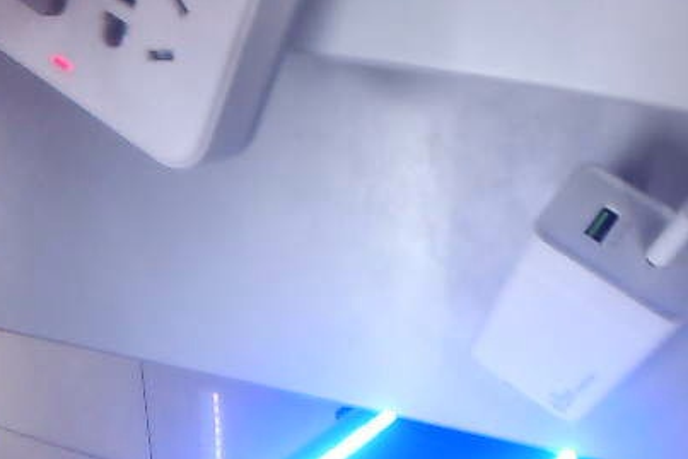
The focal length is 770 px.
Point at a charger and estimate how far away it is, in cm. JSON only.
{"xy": [594, 294], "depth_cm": 19.7}
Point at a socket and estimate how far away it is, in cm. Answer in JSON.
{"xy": [169, 31], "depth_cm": 18.8}
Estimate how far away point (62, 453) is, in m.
1.601
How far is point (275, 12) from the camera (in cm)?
18.1
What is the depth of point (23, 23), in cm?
20.4
